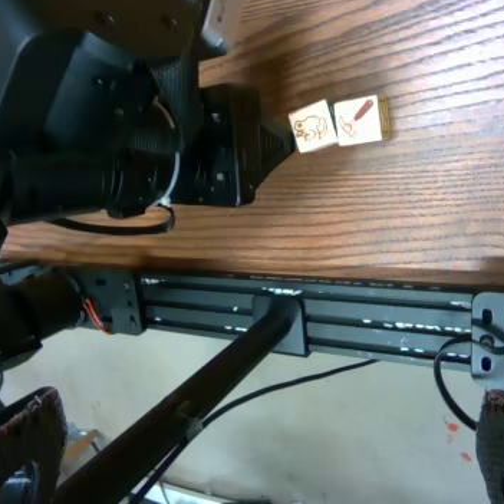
How deep is the pale block at <312, 122> relative to the fingertips, in the gripper's pointing direction? A rough figure will do. -> 263 millimetres
Tell me the sideways offset of the pale block at <312, 122> relative to the end effector. A rough figure will do. -> Right: 29 millimetres
